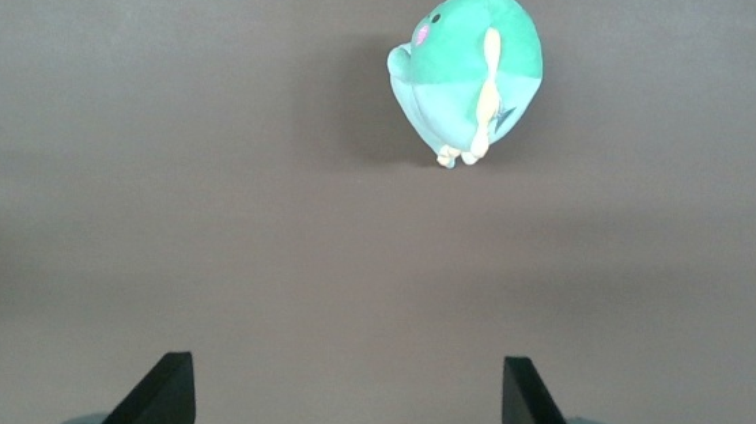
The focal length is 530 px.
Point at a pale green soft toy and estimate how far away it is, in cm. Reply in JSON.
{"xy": [468, 72], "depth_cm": 38.5}
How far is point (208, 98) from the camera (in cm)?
54.8
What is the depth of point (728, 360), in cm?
62.2
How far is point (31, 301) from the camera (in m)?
0.57
